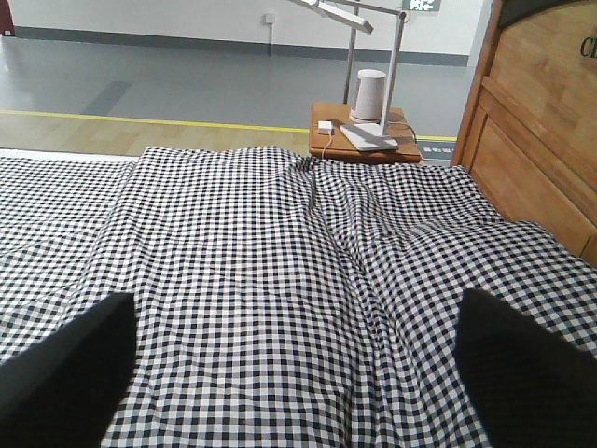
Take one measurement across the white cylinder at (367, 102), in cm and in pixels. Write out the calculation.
Real span ≈ 20.1 cm
Opposite edges: (364, 121), (374, 70)
Span in the image = sqrt((374 - 364)^2 + (121 - 70)^2) = 52 px
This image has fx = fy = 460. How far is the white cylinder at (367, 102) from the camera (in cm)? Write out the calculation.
Depth = focal length * real span / span in the image = 460 * 20.1 / 52 = 177.8 cm
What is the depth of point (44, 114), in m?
3.097
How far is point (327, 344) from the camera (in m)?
0.785
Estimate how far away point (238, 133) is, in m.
3.030
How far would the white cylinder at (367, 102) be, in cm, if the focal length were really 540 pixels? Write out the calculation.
Depth = focal length * real span / span in the image = 540 * 20.1 / 52 = 208.7 cm
